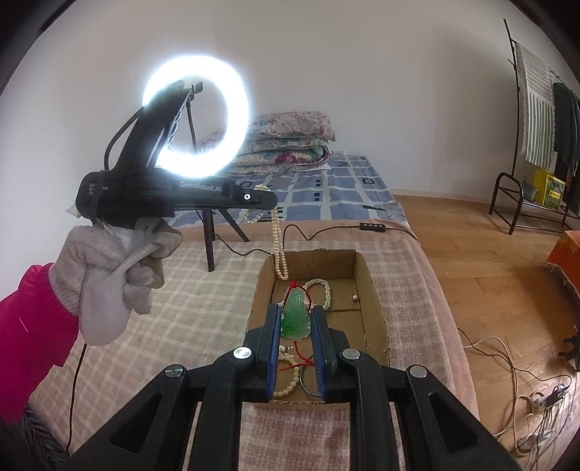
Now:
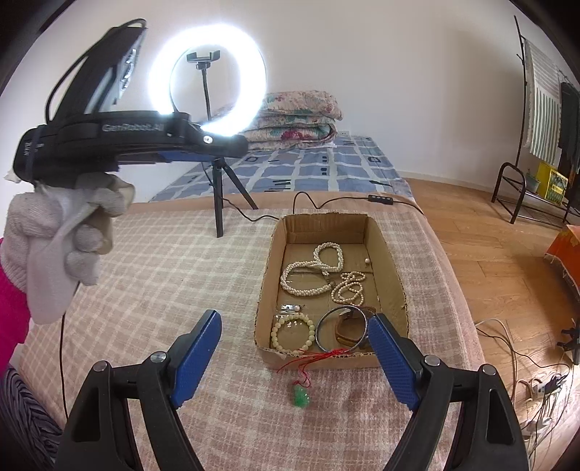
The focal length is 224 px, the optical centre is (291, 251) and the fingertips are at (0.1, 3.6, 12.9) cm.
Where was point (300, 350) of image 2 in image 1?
[284, 391]
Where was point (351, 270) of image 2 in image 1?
[338, 308]
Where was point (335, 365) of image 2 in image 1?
[316, 407]
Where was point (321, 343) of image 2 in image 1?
[305, 385]
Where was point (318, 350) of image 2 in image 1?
[302, 392]
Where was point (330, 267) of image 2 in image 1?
[317, 306]
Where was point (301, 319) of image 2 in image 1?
[286, 360]
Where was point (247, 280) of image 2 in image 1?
[236, 319]
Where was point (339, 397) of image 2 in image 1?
[322, 434]
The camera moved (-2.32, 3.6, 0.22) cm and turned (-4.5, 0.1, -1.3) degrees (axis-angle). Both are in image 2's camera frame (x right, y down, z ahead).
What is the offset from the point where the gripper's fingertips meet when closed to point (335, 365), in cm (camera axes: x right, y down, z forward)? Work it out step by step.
In image 1: (316, 407)
Lens distortion: large, but it has little effect on this depth
With the camera's turn undone = (316, 407) rotated by (4.5, -0.1, 1.3) degrees = (311, 383)
Disparity in x = 311 - 335 = -24 px
Pixels from centre = 311 - 291 = 20 px
Depth = (focal length * move right - pixels from centre * move ahead) / disparity = (224 * (-2.32) - 20 * 0.22) / (-24) = (-519.68 - 4.4) / (-24) = -524.08 / (-24) = 21.8 cm
Right of the camera ~ 4.7 cm
Down from the camera ~ 12.4 cm
Offset = (right, down, depth) - fingertips = (4.7, 12.4, 21.8) - (0.1, 3.6, 12.9) = (4.6, 8.8, 8.9) cm
If I closed now, would that point be between the fingertips? no
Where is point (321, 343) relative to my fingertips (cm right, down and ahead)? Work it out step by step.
In image 1: (305, 385)
Lens distortion: large, but it has little effect on this depth
With the camera's turn undone = (305, 385) rotated by (4.5, -0.1, 1.3) degrees = (301, 362)
Disparity in x = 301 - 321 = -20 px
Pixels from centre = 301 - 291 = 10 px
Depth = (focal length * move right - pixels from centre * move ahead) / disparity = (224 * (-2.32) - 10 * 0.22) / (-20) = (-519.68 - 2.2) / (-20) = -521.88 / (-20) = 26.1 cm
Right of the camera ~ 3.7 cm
Down from the camera ~ 11.5 cm
Offset = (right, down, depth) - fingertips = (3.7, 11.5, 26.1) - (0.1, 3.6, 12.9) = (3.6, 7.9, 13.2) cm
If I closed now, would that point be between the fingertips? no
